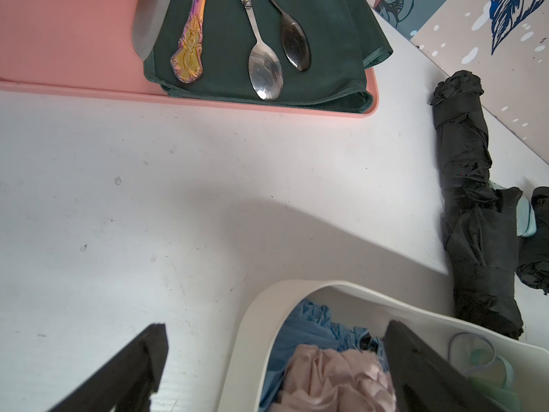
how far the surface at 129,250 from the surface at 192,390
Answer: Around 4.2 inches.
Looking at this photo, would you say the surface at 535,54 is nearer to the camera than the surface at 129,250?
Answer: No.
which one is more distant the surface at 192,390 or the surface at 454,38
Answer: The surface at 454,38 is more distant.
Is the surface at 56,118 at a shallower depth than the surface at 275,153?
Answer: Yes.
camera to the surface at 523,299 distance pls
Answer: About 15.3 inches.
